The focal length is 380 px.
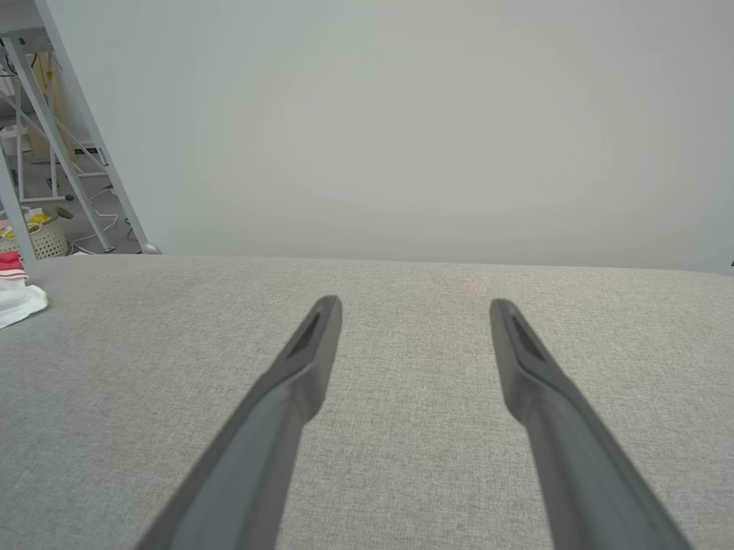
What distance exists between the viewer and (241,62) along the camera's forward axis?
1.935ft

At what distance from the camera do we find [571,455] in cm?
6.2

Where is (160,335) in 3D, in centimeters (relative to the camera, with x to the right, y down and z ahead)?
(-19.4, 5.7, 37.2)

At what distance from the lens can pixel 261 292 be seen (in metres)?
0.426

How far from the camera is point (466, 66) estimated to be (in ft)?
1.645

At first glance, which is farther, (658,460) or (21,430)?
(21,430)

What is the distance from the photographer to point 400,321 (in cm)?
35.6

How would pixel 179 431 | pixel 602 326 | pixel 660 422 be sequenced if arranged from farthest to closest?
1. pixel 602 326
2. pixel 179 431
3. pixel 660 422

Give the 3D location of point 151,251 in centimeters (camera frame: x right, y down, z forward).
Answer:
(-47.5, -5.2, 87.2)

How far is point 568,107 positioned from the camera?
0.492m

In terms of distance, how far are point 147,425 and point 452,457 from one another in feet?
0.714

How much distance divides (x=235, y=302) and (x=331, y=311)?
1.089 ft

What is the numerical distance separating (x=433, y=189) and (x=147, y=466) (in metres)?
0.512

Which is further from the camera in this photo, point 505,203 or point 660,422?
point 505,203

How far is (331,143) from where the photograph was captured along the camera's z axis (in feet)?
2.033

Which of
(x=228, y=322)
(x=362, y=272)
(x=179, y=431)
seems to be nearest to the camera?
(x=179, y=431)

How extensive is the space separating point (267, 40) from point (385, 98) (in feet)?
0.629

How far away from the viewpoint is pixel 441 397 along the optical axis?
274 millimetres

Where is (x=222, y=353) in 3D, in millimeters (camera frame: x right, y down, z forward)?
(-125, 68, 340)

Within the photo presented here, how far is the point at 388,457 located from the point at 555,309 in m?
0.219

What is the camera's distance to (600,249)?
586mm

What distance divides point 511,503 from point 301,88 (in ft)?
1.941

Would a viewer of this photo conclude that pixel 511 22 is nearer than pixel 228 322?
No
